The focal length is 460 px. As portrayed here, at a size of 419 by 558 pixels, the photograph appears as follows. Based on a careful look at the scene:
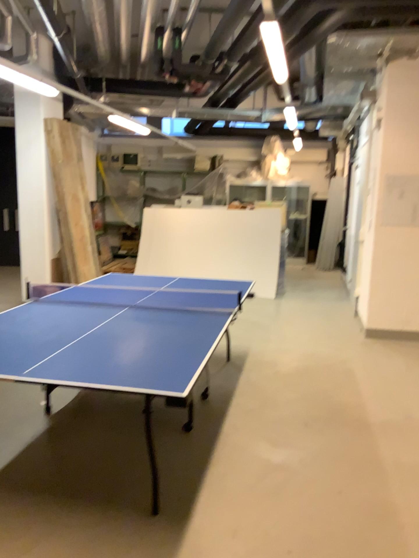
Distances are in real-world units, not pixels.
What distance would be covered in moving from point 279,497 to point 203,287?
149 centimetres

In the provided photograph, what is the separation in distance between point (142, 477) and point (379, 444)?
5.04ft

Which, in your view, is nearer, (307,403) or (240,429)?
(240,429)

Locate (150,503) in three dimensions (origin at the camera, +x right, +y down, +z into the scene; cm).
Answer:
(-29, 116, 233)

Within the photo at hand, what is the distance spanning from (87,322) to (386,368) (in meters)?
2.98

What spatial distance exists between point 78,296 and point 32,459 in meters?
1.10

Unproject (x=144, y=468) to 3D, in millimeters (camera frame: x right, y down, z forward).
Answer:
(-368, 1116, 2637)

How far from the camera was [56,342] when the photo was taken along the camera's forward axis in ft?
8.20

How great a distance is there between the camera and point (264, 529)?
85.5 inches

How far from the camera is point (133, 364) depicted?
2.19 metres

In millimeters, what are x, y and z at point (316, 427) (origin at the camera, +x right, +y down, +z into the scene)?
(741, 1062, 3182)

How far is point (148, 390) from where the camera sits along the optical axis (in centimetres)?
198

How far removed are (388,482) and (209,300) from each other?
1504 millimetres

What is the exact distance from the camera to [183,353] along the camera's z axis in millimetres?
2355

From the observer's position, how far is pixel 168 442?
293 centimetres

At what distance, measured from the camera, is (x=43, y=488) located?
2453 mm

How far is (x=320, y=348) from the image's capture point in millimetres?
4887

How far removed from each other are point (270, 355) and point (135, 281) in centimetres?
165

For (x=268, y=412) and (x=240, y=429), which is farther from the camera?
(x=268, y=412)

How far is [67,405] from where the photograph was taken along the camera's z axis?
3396 mm
